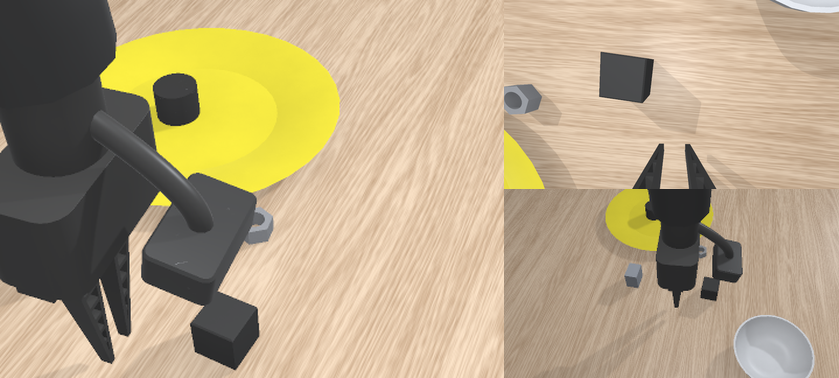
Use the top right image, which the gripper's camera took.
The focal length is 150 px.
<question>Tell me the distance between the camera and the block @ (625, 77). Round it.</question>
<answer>Approximately 10cm.</answer>
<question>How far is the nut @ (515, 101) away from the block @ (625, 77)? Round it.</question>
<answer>Approximately 12cm.</answer>
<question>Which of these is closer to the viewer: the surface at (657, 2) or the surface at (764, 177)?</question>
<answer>The surface at (657, 2).</answer>
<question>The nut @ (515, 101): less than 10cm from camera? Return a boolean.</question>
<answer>False</answer>
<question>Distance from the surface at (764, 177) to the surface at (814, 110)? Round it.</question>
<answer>Approximately 8cm.</answer>
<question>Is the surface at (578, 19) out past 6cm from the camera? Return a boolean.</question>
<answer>True</answer>
